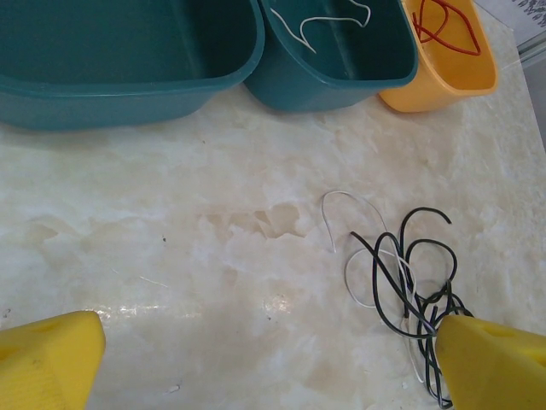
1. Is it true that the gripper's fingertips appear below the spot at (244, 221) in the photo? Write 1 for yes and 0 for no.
1
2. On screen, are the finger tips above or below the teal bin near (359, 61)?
Below
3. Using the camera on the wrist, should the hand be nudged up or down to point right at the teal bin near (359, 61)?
Up
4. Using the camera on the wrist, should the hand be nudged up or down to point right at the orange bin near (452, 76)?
Up
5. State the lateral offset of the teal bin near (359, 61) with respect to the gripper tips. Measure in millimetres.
Right by 87 millimetres
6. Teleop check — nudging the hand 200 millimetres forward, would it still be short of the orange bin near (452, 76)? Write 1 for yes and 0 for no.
1
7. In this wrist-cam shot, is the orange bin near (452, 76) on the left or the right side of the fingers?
Right
